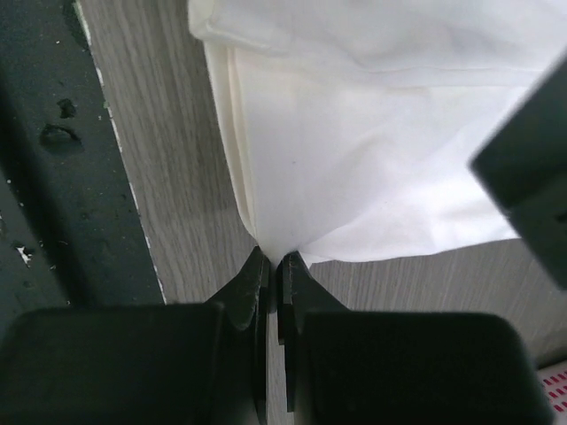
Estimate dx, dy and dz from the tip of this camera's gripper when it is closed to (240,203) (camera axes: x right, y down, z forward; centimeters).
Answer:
(-1.9, -2.2, 2.3)

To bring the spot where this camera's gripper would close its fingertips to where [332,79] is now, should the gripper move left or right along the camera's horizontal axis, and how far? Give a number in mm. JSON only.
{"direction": "right", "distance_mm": 24}

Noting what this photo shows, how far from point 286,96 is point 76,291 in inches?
5.71

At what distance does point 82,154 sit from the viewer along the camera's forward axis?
150mm

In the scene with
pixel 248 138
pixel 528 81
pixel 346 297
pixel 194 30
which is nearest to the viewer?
pixel 194 30

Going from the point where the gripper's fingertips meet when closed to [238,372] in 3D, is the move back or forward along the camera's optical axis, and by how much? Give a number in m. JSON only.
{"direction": "back", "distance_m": 0.093}

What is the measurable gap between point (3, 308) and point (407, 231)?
21.6cm

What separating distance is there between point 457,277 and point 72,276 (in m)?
0.257

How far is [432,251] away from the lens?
8.84 inches

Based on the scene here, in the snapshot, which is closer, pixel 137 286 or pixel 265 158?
pixel 265 158

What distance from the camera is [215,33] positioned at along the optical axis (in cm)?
12.9

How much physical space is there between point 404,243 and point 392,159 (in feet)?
0.193

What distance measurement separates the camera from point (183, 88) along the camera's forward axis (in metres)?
0.138

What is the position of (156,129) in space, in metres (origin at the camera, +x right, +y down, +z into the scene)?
(-0.053, -0.034, 0.143)

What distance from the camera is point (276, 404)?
278 millimetres

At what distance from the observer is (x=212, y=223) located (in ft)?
0.570

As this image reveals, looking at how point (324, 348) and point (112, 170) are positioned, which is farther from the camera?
point (112, 170)

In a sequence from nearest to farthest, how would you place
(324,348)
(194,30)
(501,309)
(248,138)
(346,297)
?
(324,348) → (194,30) → (248,138) → (346,297) → (501,309)

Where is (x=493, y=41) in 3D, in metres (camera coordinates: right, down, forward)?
(0.101, -0.082, 0.165)

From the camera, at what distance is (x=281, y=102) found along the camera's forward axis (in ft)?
0.507

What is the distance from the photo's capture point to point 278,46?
0.459 feet

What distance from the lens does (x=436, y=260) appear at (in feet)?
0.801

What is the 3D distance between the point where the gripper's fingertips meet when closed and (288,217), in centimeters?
3.9

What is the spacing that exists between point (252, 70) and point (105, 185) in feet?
0.280

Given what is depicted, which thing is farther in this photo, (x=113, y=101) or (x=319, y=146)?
(x=319, y=146)

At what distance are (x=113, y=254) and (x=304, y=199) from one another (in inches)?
4.00

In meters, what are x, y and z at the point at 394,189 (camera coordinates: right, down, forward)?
(0.062, -0.013, 0.194)
